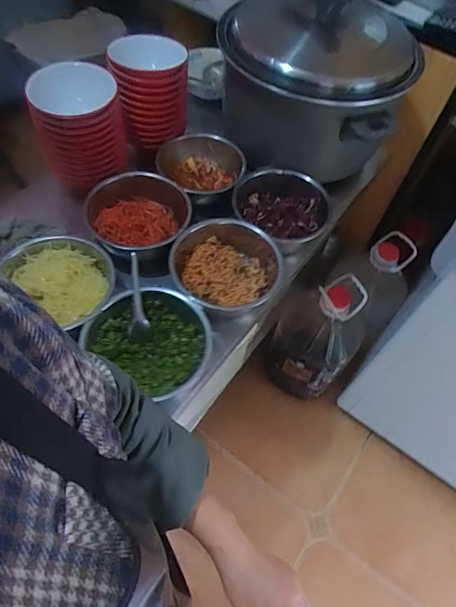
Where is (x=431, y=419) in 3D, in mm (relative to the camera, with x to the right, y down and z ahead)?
(624, 357, 1353)

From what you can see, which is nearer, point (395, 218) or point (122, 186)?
point (122, 186)

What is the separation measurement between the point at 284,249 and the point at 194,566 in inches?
38.91

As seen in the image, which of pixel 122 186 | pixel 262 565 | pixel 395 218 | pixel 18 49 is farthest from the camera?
pixel 18 49

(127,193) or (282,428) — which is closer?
(127,193)

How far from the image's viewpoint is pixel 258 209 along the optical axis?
3.252ft

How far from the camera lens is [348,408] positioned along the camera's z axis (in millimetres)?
1555

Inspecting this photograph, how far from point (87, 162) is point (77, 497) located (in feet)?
2.77

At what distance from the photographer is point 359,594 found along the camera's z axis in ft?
4.46

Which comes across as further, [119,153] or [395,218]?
[395,218]

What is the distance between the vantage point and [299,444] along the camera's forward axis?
5.000 ft

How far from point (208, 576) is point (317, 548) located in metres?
0.37

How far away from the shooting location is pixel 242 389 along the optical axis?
1.55 metres

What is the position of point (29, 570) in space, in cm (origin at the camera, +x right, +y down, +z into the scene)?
(-10.1, 13.6, 22.4)

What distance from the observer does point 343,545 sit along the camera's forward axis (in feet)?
4.66

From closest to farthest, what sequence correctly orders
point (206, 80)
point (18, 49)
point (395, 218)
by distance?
point (206, 80) → point (395, 218) → point (18, 49)

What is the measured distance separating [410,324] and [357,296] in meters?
0.19

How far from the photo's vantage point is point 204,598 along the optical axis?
1.26m

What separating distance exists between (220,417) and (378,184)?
95.3 cm

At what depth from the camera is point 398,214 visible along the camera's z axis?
1.59 metres

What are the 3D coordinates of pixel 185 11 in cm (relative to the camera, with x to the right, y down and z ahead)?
(-18.2, -125.6, 188.7)

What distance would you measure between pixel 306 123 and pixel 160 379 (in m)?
0.68

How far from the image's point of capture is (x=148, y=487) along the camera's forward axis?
0.44m
